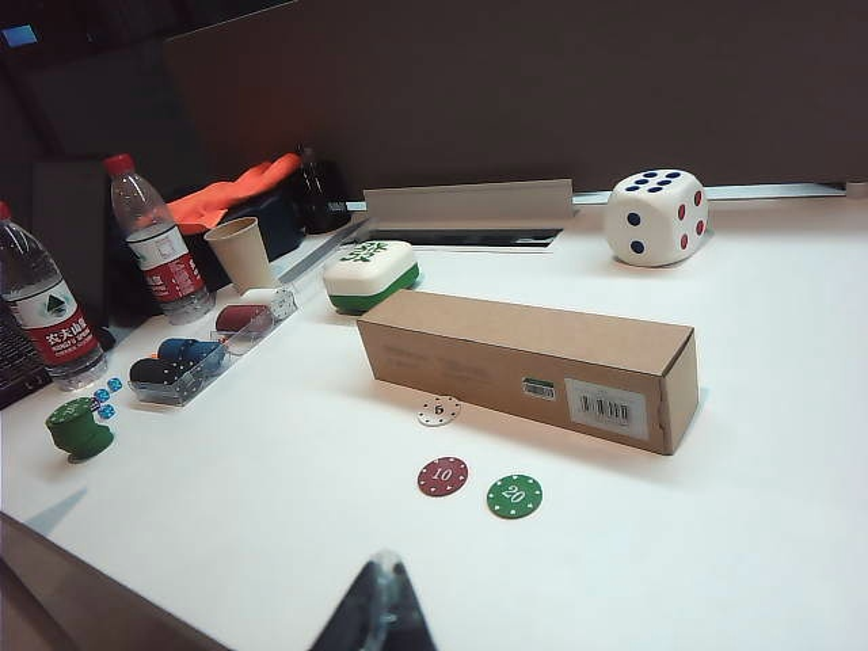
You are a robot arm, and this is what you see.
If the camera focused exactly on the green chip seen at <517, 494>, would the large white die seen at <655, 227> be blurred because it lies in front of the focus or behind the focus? Behind the focus.
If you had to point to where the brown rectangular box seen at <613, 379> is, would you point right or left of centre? Right.
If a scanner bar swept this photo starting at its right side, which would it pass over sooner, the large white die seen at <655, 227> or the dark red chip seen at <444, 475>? The large white die.
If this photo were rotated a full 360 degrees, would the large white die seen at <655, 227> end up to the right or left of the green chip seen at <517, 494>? Right.
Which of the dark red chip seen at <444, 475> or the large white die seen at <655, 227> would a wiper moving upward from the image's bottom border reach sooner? The dark red chip.
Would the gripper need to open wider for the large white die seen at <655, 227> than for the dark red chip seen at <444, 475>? Yes.
